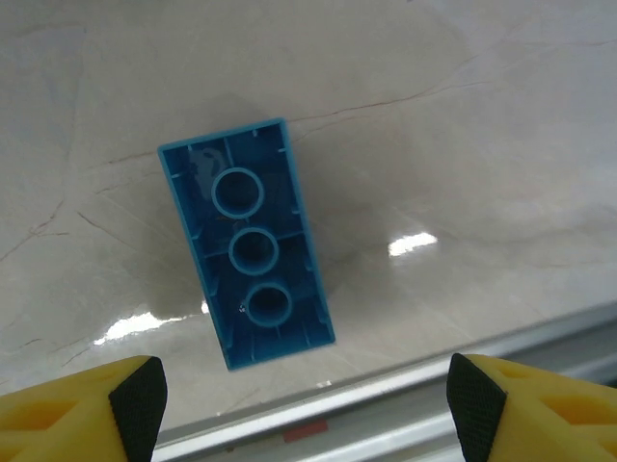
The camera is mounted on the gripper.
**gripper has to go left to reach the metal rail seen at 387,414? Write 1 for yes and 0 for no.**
0

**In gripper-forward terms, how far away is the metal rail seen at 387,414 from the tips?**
3.2 centimeters.

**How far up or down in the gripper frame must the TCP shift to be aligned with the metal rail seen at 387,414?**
Down by 5.5 centimeters.

